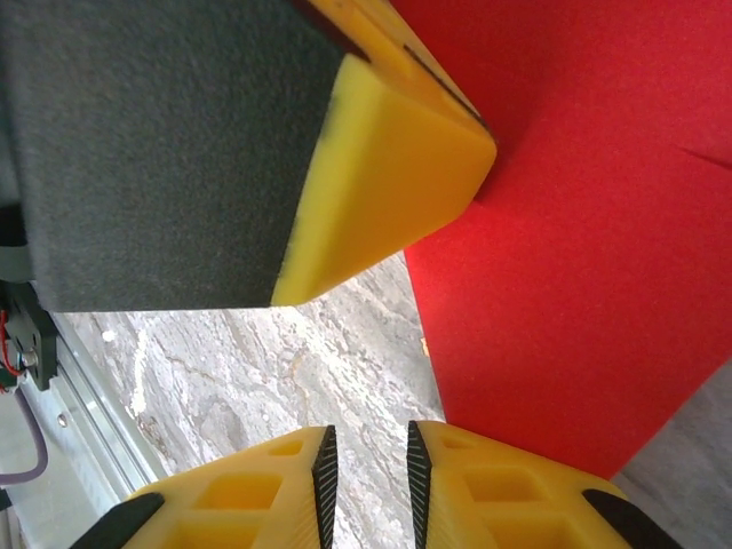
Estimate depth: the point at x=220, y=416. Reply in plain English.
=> Measured from the camera, the point at x=220, y=416 is 6.8 in away.
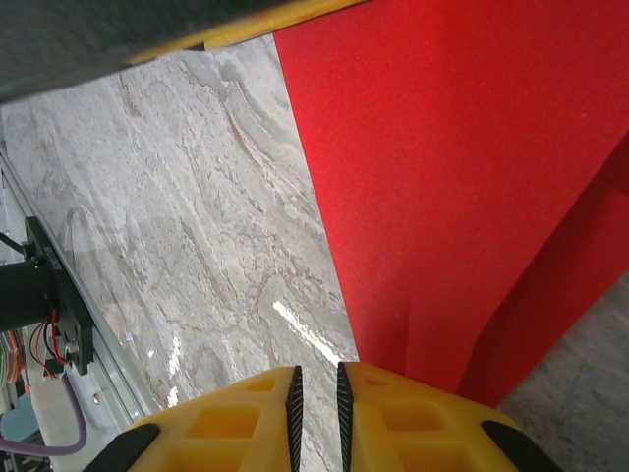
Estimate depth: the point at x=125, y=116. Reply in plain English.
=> Measured from the camera, the point at x=125, y=116 is 7.6 in away.
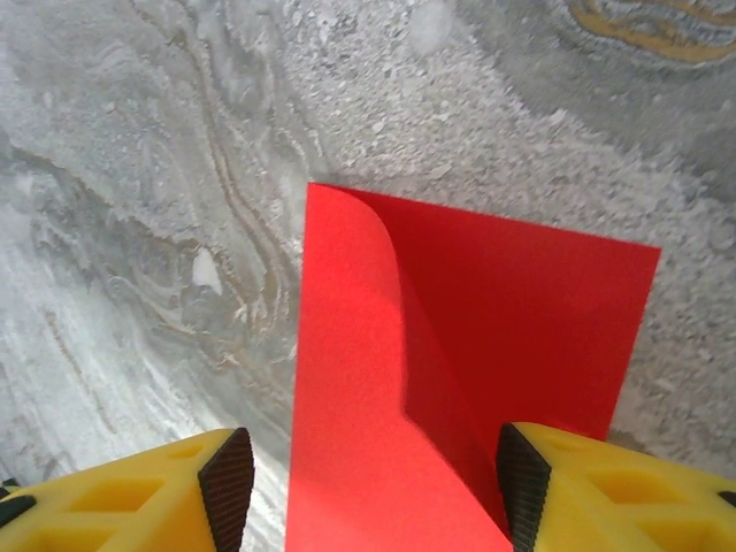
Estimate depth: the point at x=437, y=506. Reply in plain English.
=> Measured from the camera, the point at x=437, y=506 is 5.0 in away.
